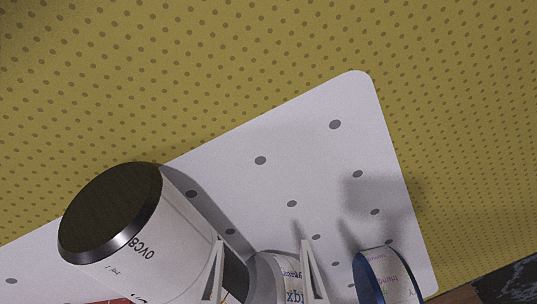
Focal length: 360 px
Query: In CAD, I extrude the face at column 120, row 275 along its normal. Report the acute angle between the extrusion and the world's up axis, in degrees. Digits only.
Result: 3
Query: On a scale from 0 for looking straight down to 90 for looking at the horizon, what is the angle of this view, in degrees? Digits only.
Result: 42
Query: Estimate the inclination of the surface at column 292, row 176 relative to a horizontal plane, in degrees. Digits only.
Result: 0
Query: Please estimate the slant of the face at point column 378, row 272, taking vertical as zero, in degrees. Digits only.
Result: 4
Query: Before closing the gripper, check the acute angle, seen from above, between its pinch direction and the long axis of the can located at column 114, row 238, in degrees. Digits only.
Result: 67
